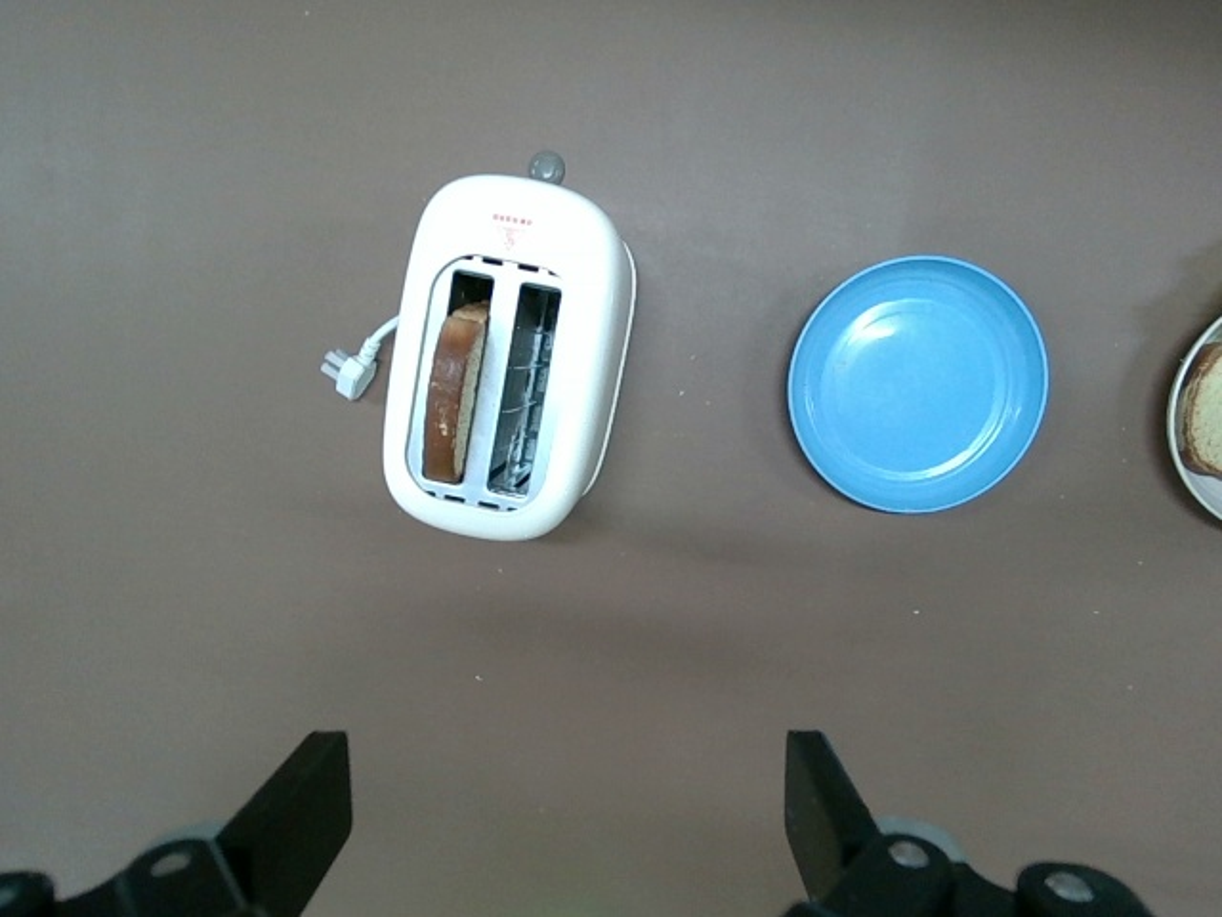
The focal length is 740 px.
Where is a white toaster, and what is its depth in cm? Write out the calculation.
Location: (594, 308)
Endpoints: (403, 508), (598, 209)
Apparent size = sqrt((598 - 403)^2 + (508 - 209)^2) = 357 px
Physical size: about 22.0 cm
Distance = focal length * physical size / apparent size = 740 * 22.0 / 357 = 45.6 cm
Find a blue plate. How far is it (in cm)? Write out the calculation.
Location: (919, 383)
Endpoints: (787, 384), (1049, 384)
Apparent size = 1049 - 787 = 262 px
Physical size: about 20.0 cm
Distance = focal length * physical size / apparent size = 740 * 20.0 / 262 = 56.5 cm
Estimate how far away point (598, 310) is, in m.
0.445
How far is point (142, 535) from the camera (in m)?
0.654
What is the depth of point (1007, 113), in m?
0.562
